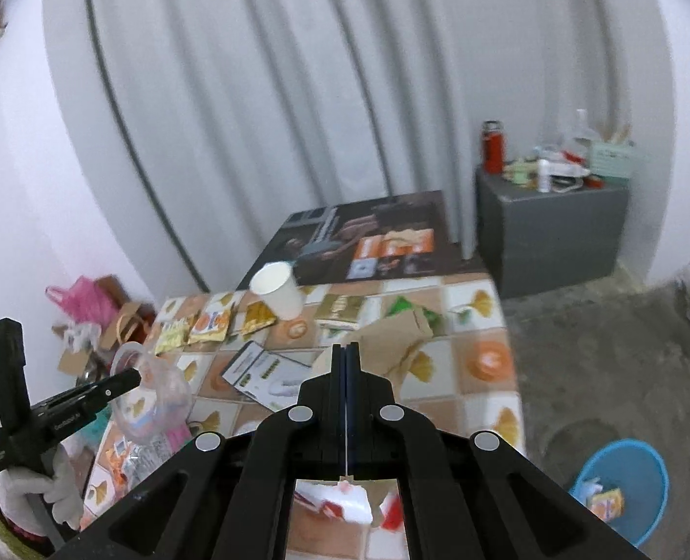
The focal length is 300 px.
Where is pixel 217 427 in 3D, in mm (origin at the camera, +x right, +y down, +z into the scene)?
(-187, 216, 375)

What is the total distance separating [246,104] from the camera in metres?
0.927

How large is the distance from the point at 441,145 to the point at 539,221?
41.8cm

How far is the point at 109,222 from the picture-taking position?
92.9 cm

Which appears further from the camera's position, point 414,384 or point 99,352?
point 99,352

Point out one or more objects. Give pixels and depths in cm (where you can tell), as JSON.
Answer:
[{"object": "grey cabinet", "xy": [551, 231], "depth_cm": 79.9}, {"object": "green packet", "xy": [401, 308]}, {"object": "blue bin", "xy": [626, 486]}]

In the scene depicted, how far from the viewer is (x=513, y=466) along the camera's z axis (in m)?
0.052

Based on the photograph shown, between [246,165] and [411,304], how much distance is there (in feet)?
3.096

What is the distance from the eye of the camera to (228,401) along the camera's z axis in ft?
1.354

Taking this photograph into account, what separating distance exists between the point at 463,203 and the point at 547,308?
0.499m

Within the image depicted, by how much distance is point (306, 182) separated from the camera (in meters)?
1.095

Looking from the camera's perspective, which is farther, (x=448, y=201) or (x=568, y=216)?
(x=448, y=201)

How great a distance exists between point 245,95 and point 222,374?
96.6 centimetres

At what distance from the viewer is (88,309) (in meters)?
0.945

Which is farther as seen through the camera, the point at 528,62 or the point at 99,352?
the point at 99,352

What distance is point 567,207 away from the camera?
738mm

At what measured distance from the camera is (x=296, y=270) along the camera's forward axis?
0.737m

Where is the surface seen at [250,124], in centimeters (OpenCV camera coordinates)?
(-35.3, -58.0, 97.9)
